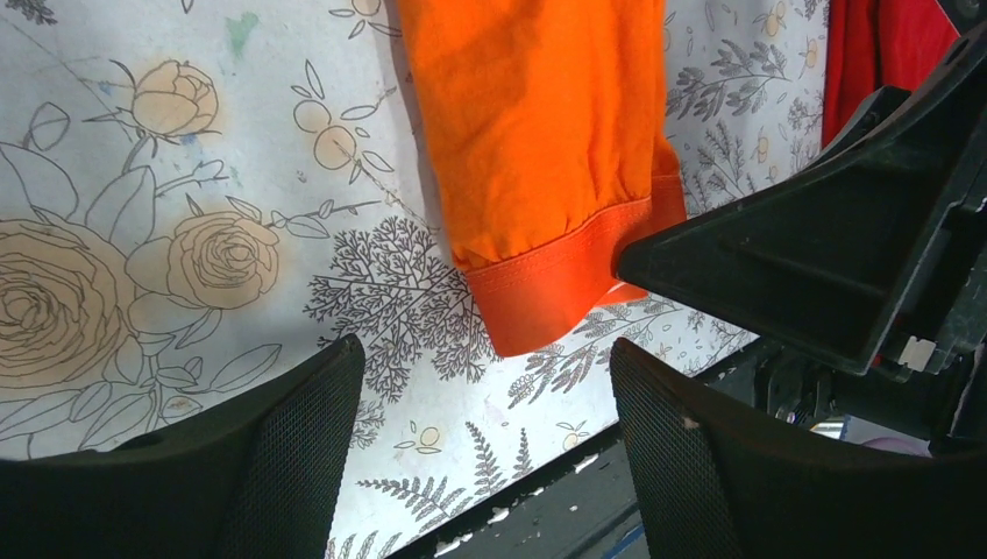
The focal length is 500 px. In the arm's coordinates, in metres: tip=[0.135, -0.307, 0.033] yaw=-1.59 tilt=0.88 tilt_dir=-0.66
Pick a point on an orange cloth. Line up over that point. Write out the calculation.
Orange cloth: pixel (539, 70)
Spot straight below the gripper: (440, 325)
Offset right in the image ≈ 0.017 m
Offset up in the image ≈ 0.080 m
Image right, in the arm's axes = (cos(yaw), sin(yaw)) = (cos(-1.59), sin(-1.59)) = (-0.019, -1.000)
Image up, in the arm's axes = (-sin(yaw), cos(yaw)) = (1.000, -0.019)
Move = offset right * image right + offset up * image up = 0.017 * (-0.019, -1.000) + 0.080 * (1.000, -0.019) = (0.080, -0.019) m
Goal = tip + move = (0.135, -0.307) + (0.080, -0.019) = (0.215, -0.326) m
Distance to move = sqrt(0.080^2 + (-0.019)^2) = 0.082 m
Lined up before moving (within 0.02 m)? 0.082 >= 0.02, so no
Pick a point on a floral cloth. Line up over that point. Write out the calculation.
Floral cloth: pixel (220, 224)
Spot straight below the gripper: (440, 325)
Offset right in the image ≈ -0.064 m
Offset up in the image ≈ 0.038 m
Image right, in the arm's axes = (cos(yaw), sin(yaw)) = (cos(-1.59), sin(-1.59)) = (-0.019, -1.000)
Image up, in the arm's axes = (-sin(yaw), cos(yaw)) = (1.000, -0.019)
Move = offset right * image right + offset up * image up = -0.064 * (-0.019, -1.000) + 0.038 * (1.000, -0.019) = (0.039, 0.063) m
Goal = tip + move = (0.135, -0.307) + (0.039, 0.063) = (0.174, -0.244) m
Distance to move = sqrt(0.039^2 + 0.063^2) = 0.074 m
Lined up before moving (within 0.02 m)? 0.074 >= 0.02, so no
